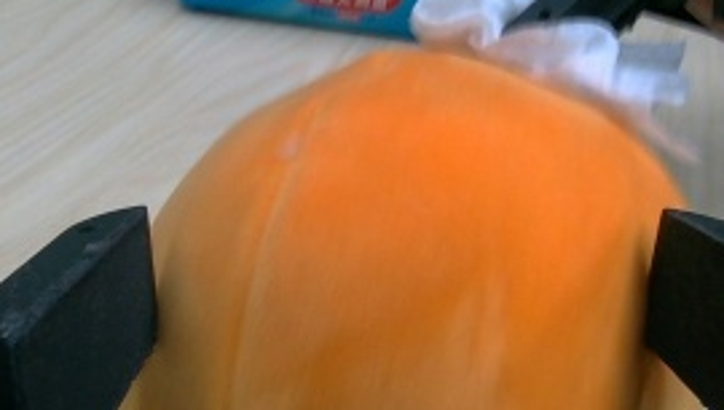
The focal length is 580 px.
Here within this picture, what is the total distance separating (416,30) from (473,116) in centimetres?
5.1

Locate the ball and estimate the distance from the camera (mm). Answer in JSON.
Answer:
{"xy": [411, 301], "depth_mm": 83}

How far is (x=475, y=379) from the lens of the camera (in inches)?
3.18

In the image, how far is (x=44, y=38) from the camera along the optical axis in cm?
29.0

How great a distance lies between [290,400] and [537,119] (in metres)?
0.060

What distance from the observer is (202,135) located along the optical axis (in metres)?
0.251

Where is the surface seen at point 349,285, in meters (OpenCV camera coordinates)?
(-0.002, 0.011, 0.083)

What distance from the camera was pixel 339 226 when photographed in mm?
86

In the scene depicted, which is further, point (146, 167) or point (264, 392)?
point (146, 167)

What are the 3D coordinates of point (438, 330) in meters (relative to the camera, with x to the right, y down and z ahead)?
(0.011, 0.018, 0.082)

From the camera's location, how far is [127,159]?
234mm

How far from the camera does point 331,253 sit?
85mm

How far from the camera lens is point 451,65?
0.353 feet

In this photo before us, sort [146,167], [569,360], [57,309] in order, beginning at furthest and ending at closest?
[146,167] > [569,360] > [57,309]

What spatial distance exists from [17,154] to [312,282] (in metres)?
0.196

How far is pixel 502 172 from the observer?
9.0 cm

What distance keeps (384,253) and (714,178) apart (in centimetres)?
26.1

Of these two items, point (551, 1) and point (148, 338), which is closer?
point (148, 338)
